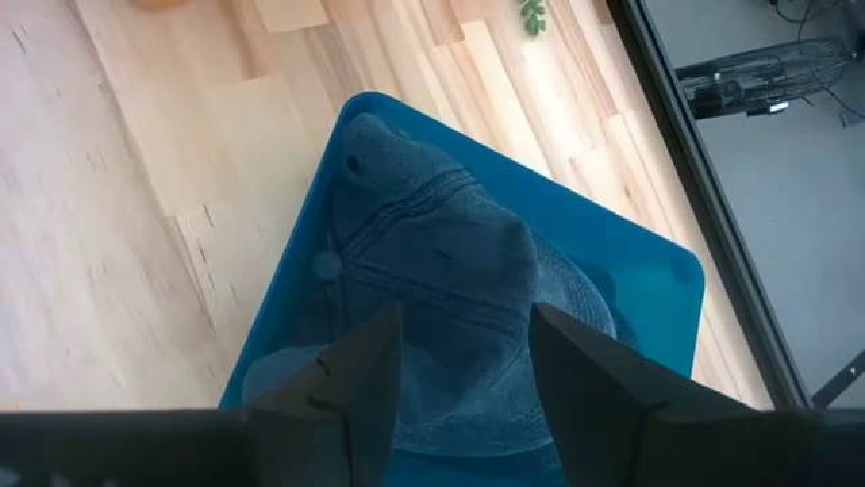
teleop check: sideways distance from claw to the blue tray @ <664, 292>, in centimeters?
Looks like 15.2 cm right.
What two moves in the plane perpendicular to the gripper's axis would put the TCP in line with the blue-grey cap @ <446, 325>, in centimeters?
Go 0.2 cm left and 6.0 cm down.
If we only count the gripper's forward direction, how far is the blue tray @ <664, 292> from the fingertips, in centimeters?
About 17.6 cm along the axis.
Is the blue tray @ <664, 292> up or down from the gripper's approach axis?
You'd move down.
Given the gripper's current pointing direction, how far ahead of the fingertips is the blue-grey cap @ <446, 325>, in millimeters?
It's 98 mm.
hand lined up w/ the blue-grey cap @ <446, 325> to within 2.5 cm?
no
